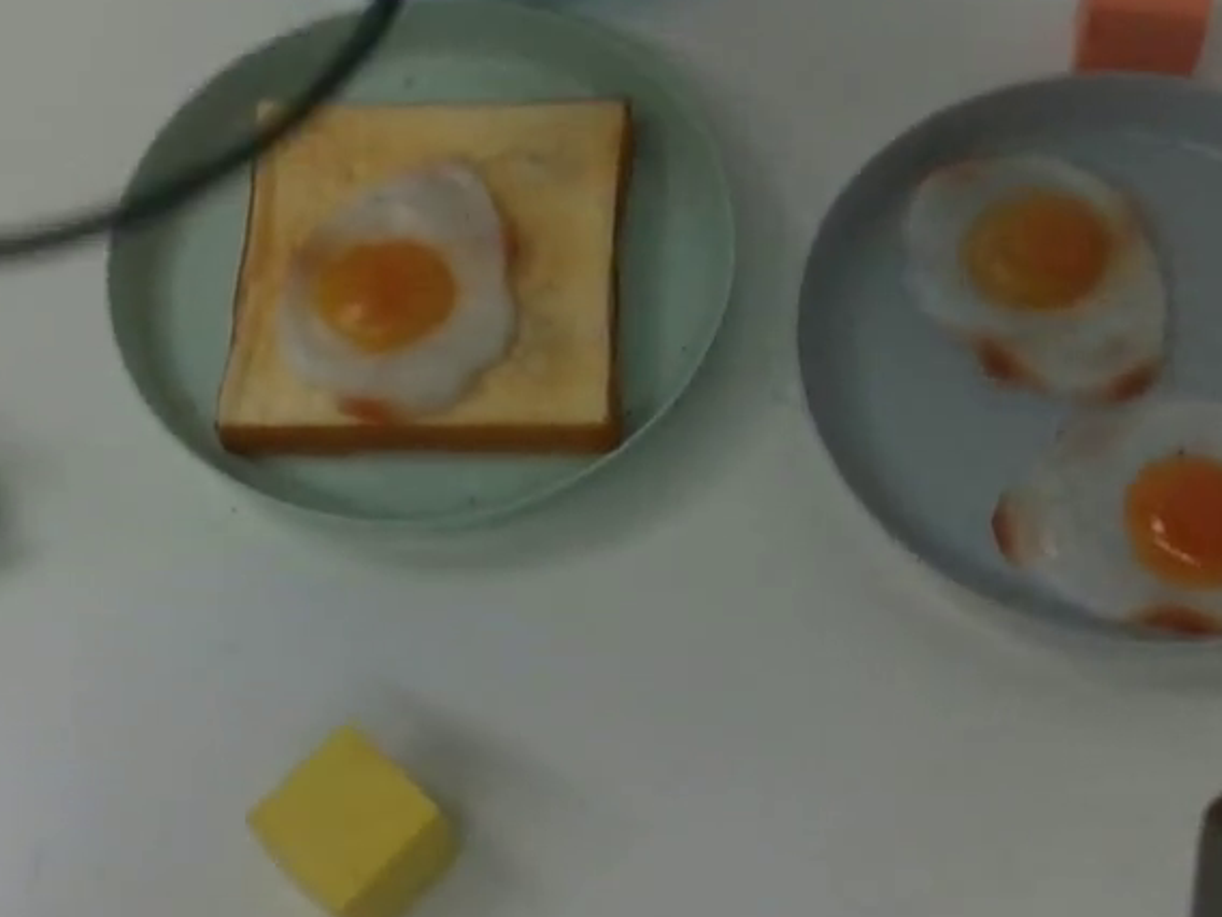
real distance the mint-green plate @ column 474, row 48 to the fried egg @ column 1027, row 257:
18.6cm
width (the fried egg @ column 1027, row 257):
7.3cm
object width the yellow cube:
4.5cm
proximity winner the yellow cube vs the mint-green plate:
the yellow cube
